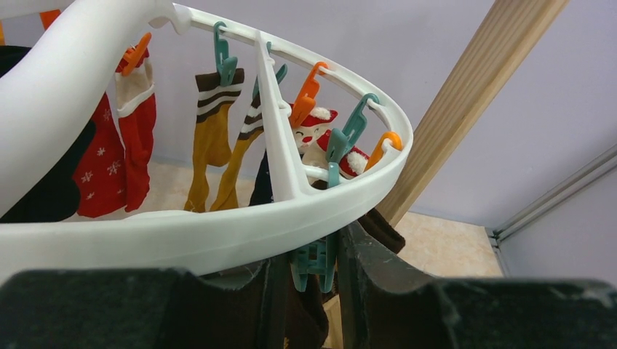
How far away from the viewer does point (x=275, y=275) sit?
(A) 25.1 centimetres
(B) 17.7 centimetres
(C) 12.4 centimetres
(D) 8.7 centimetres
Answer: D
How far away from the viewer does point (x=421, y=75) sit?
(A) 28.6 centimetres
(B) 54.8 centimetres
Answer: B
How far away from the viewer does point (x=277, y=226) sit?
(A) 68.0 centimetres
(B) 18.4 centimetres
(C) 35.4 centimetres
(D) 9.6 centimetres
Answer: D
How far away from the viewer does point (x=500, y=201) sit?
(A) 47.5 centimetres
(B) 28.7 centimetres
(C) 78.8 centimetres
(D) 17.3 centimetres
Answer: C
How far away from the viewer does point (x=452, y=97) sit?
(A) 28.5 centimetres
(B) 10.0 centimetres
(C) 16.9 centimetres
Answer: A
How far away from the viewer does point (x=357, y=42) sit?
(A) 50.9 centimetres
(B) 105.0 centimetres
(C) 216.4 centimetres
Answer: A
